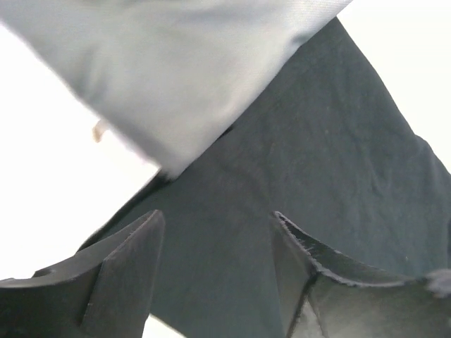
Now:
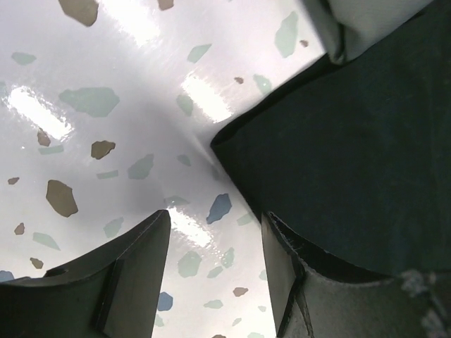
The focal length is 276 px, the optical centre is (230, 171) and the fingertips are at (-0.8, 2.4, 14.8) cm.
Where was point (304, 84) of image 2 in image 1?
[145, 198]
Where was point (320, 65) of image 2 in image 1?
[153, 184]
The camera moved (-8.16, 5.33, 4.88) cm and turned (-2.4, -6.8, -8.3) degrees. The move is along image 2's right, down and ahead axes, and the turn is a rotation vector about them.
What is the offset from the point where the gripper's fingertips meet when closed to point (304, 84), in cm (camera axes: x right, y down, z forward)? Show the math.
Match in image 1: (145, 198)
Lens distortion: small
With the camera's turn undone = (145, 198) rotated by (2.4, 6.8, 8.3) degrees = (178, 176)
Shift in x = 178 - 304 = -126 px
Pixels from centre = 178 - 230 = -52 px
Depth = (focal length · move right - pixels from centre · move ahead) / shift = (276 · (-8.16) - (-52) · 4.88) / (-126) = (-2252.16 - (-253.76)) / (-126) = -1998.4 / (-126) = 15.9 cm
Right of the camera = (x - centre x) · depth / focal length = (304 - 230) · 15.9 / 276 = 4.3 cm
Down from the camera = (y - centre y) · depth / focal length = (84 - 171) · 15.9 / 276 = -5.0 cm
From the fingertips = (right, down, depth) - fingertips = (4.3, -5.0, 15.9) - (-0.8, 2.4, 14.8) = (5.1, -7.4, 1.1) cm
Between the fingers? no
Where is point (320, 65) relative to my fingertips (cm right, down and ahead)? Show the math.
Match in image 1: (153, 184)
Lens distortion: small
With the camera's turn undone = (153, 184) rotated by (2.4, 6.8, 8.3) degrees = (187, 164)
Shift in x = 187 - 320 = -133 px
Pixels from centre = 187 - 230 = -43 px
Depth = (focal length · move right - pixels from centre · move ahead) / shift = (276 · (-8.16) - (-43) · 4.88) / (-133) = (-2252.16 - (-209.84)) / (-133) = -2042.32 / (-133) = 15.4 cm
Right of the camera = (x - centre x) · depth / focal length = (320 - 230) · 15.4 / 276 = 5.0 cm
Down from the camera = (y - centre y) · depth / focal length = (65 - 171) · 15.4 / 276 = -5.9 cm
From the fingertips = (right, down, depth) - fingertips = (5.0, -5.9, 15.4) - (-0.8, 2.4, 14.8) = (5.8, -8.3, 0.6) cm
Between the fingers? no
